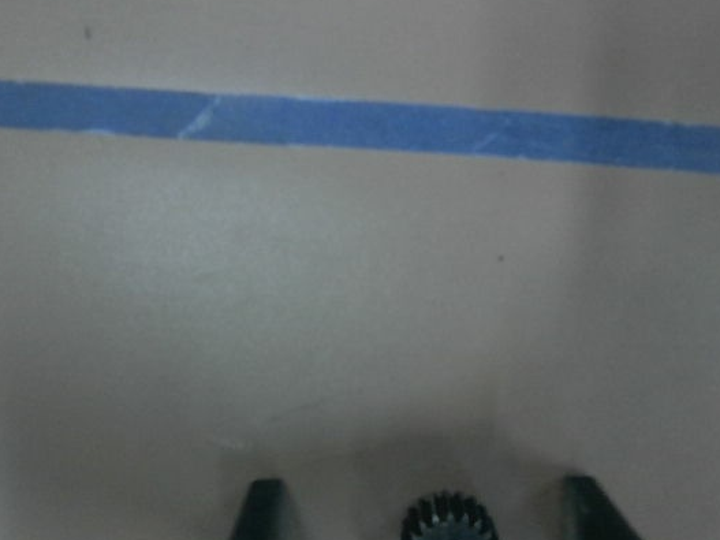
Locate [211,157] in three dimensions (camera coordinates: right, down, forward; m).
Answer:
(-0.032, -0.024, 0.137)

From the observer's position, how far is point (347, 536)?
0.148m

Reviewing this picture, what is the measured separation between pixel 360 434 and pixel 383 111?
0.072 meters

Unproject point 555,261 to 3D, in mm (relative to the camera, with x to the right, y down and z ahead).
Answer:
(43, -2, 137)

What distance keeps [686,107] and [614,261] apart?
3.5 cm

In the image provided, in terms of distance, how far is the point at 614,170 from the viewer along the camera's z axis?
13.4 cm

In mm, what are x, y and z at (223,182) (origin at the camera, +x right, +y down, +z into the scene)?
(-29, -19, 137)

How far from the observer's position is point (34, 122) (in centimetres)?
13.7

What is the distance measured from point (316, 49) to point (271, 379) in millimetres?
72

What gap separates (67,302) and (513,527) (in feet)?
0.373

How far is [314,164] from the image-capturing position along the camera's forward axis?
0.136 m

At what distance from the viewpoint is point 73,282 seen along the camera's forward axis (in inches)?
5.56

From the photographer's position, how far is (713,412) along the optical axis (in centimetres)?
14.1

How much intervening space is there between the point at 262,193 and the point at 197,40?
0.112 ft

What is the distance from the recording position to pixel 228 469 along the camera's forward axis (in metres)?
0.146

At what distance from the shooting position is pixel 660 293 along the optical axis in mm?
138

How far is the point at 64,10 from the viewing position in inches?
5.25

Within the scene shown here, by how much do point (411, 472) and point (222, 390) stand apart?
4.7cm
